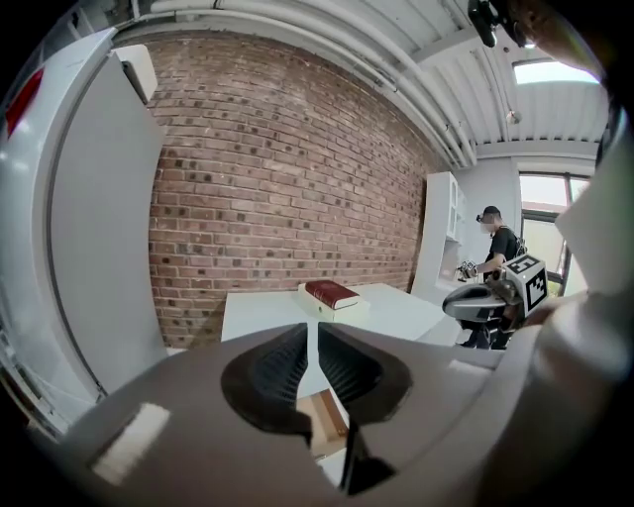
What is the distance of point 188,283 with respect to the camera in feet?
2.04

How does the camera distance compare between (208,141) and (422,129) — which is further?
(422,129)

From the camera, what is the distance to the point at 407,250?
4.661 feet

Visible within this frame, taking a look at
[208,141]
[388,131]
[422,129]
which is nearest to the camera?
[208,141]

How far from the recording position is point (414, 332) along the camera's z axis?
1.796 feet

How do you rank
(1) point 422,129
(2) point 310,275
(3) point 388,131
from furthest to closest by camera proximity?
1. (1) point 422,129
2. (3) point 388,131
3. (2) point 310,275

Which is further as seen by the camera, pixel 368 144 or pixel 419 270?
pixel 419 270

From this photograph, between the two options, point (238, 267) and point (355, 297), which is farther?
point (238, 267)

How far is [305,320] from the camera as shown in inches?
23.69

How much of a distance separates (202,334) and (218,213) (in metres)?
0.69

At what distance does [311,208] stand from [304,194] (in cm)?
9.1

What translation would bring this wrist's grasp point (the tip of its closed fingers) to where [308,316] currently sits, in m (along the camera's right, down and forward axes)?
(-0.033, 0.241, 0.524)

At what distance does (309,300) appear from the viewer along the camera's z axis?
0.73 m

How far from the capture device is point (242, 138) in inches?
24.49

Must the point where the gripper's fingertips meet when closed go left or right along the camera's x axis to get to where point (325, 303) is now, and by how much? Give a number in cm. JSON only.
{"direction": "right", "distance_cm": 4.0}

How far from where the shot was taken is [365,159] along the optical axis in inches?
39.11

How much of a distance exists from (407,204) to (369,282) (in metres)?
0.88

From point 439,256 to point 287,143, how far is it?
1620 mm

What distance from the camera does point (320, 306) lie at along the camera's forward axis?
2.145ft

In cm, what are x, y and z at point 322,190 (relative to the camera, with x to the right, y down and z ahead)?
(5.0, -36.8, 87.9)

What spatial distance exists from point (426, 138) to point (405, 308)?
216.6 centimetres

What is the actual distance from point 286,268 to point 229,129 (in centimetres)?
83.1

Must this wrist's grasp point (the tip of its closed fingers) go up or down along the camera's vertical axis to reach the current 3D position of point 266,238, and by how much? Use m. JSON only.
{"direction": "up", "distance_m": 0.119}

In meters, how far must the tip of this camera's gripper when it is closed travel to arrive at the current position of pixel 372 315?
0.71

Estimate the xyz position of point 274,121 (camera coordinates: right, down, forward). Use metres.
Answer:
(-0.221, -0.728, 0.672)

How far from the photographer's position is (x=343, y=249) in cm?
102.3

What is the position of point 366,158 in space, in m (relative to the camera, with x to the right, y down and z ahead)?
(0.392, -0.694, 0.996)
